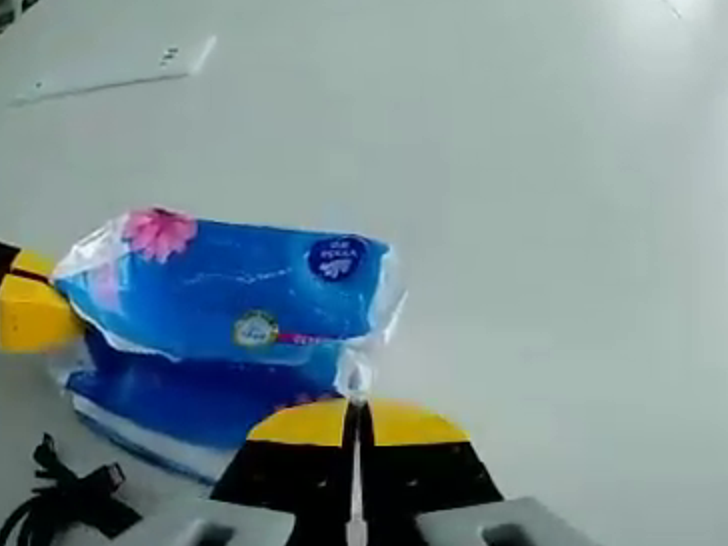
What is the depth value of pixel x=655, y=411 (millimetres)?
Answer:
135 millimetres from the camera.
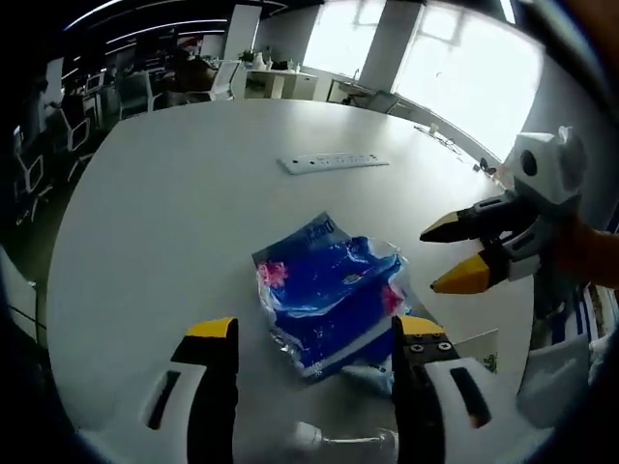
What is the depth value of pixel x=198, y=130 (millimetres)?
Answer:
400 millimetres from the camera.
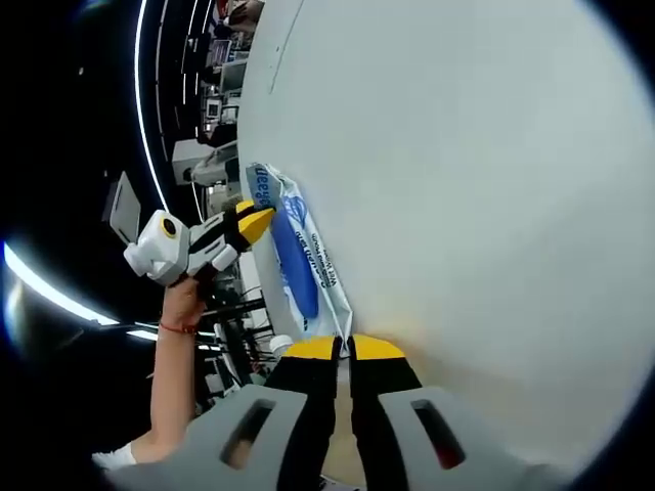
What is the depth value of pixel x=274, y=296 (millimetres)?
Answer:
391 millimetres from the camera.
